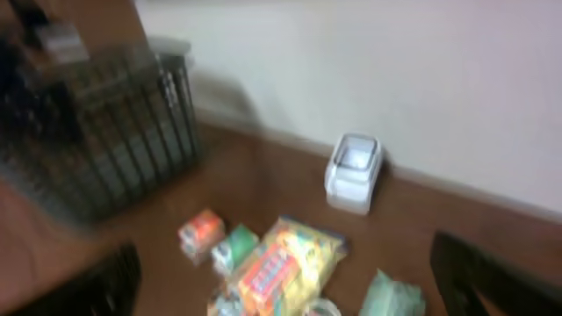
Is the green packet at <395, 298> still farther away than 6 inches along the line the tool tip is pointing?
Options: Yes | No
Yes
Calculate the tool-frame translation, excluding approach, that aligns the gripper with the green packet at <395, 298>.
Options: left by 6.1 inches, then down by 10.2 inches | left by 6.1 inches, then up by 10.2 inches | right by 6.1 inches, then up by 10.2 inches | right by 6.1 inches, then down by 10.2 inches
right by 6.1 inches, then down by 10.2 inches
